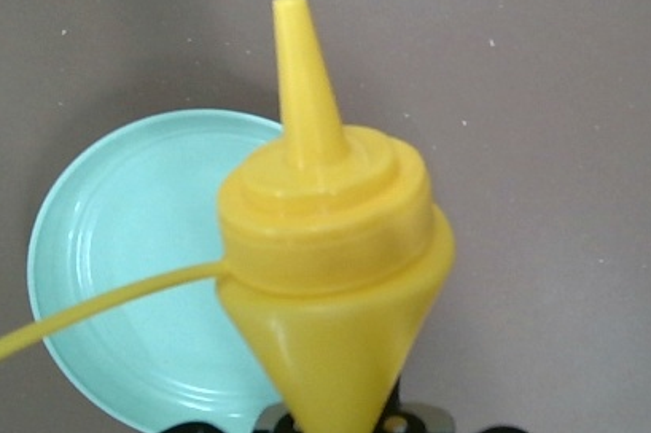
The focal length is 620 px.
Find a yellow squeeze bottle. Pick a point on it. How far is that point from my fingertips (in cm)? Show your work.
Where the fingertips would meet: pixel (369, 379), depth ~ 16.4 cm
Yellow squeeze bottle: pixel (336, 236), depth ~ 10.2 cm
Ahead = object depth - fingertip depth = 10.2 - 16.4 = -6.2 cm
Right of the fingertips ~ -0.1 cm
Down from the fingertips ~ -4.6 cm
Total distance = sqrt(ahead**2 + right**2 + down**2) = sqrt((-6.2)**2 + (-0.1)**2 + (-4.6)**2) = 7.7 cm
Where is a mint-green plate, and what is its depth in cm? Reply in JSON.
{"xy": [159, 360], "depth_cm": 36.2}
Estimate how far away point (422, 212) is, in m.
0.109
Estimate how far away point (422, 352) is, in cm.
38.1
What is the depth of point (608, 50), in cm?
34.6
